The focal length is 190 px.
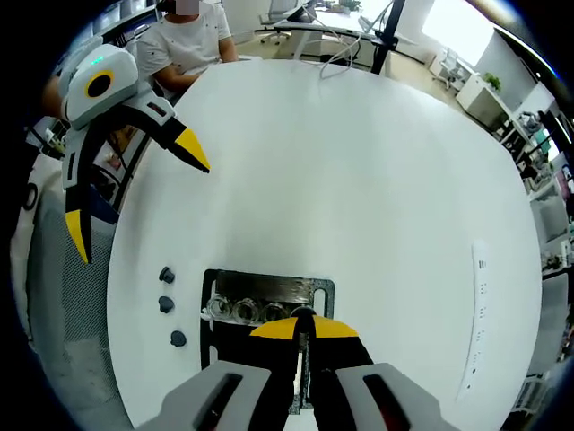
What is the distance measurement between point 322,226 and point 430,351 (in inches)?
9.13

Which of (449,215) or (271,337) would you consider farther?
(449,215)

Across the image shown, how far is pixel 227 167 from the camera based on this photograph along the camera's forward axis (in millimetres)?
233

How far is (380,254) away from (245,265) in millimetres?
155

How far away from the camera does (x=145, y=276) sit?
0.18 meters

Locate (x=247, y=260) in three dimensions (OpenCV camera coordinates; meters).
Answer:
(-0.052, 0.035, 0.198)

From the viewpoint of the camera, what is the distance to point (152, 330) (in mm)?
160

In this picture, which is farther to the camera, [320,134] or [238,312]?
[320,134]

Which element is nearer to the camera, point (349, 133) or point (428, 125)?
point (349, 133)

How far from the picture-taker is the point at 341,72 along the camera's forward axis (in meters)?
0.34

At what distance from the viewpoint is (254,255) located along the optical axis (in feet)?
0.66

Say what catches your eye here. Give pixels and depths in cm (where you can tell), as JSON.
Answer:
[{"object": "table", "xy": [260, 135], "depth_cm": 25.3}, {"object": "end vial", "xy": [300, 316]}]

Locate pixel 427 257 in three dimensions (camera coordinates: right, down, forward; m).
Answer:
(0.175, 0.039, 0.210)

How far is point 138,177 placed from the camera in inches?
8.78

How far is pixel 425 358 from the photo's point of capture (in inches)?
6.48

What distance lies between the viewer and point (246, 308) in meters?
0.14

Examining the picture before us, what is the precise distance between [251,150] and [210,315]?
0.21 metres

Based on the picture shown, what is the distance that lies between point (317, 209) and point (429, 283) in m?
0.18
